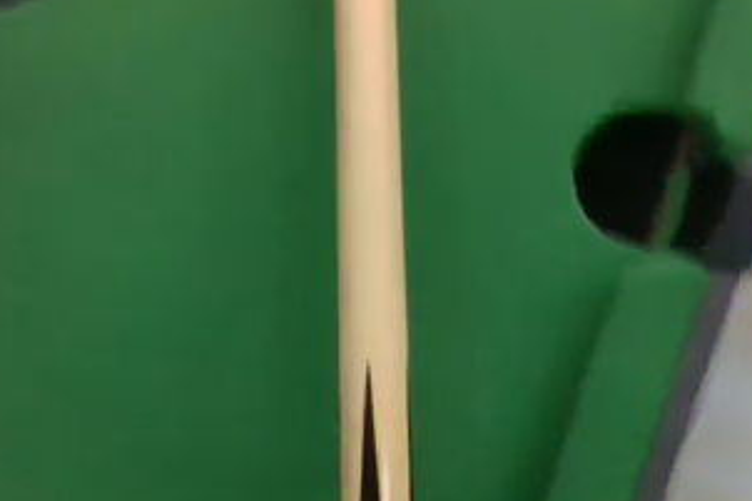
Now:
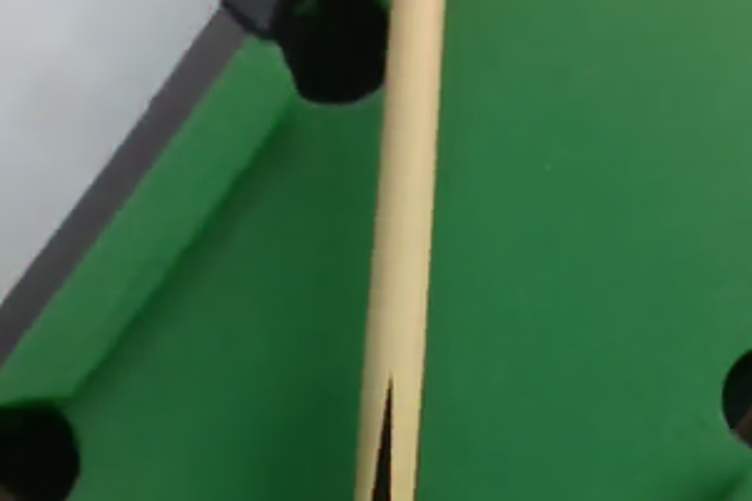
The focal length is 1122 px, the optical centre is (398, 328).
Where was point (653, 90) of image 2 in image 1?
out of view
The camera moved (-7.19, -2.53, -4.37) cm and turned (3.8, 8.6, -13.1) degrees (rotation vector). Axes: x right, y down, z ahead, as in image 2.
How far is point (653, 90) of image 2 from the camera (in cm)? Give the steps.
Same point in image 1: out of view, so can't triangulate
Estimated depth ≈ 33.0 cm
